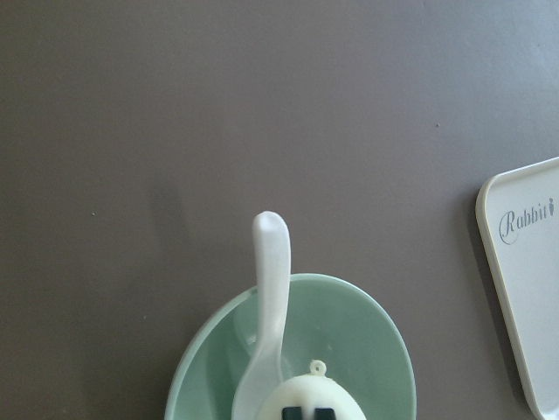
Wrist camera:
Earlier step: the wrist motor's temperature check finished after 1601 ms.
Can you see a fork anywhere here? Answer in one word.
No
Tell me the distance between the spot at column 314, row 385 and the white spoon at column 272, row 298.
Roughly 2.1 inches.
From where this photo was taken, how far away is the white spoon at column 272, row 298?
Approximately 8.1 inches.
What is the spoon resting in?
A pale green bowl
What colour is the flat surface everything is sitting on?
The surface is a dark greyish brown.
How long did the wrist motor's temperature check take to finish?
1601 ms
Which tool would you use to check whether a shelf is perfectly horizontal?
A spirit level
